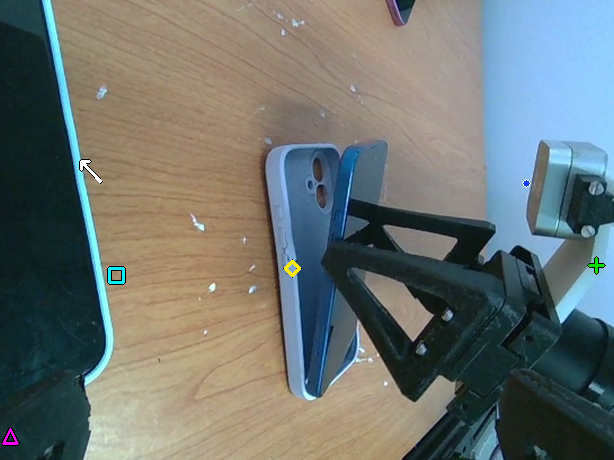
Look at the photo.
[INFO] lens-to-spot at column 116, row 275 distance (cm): 16.6
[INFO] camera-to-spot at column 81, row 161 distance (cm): 15.6
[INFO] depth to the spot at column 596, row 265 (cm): 19.7
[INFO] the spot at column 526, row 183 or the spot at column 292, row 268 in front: spot at column 292, row 268
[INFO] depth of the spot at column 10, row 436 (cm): 6.8
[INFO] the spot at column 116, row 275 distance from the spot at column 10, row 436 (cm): 10.3
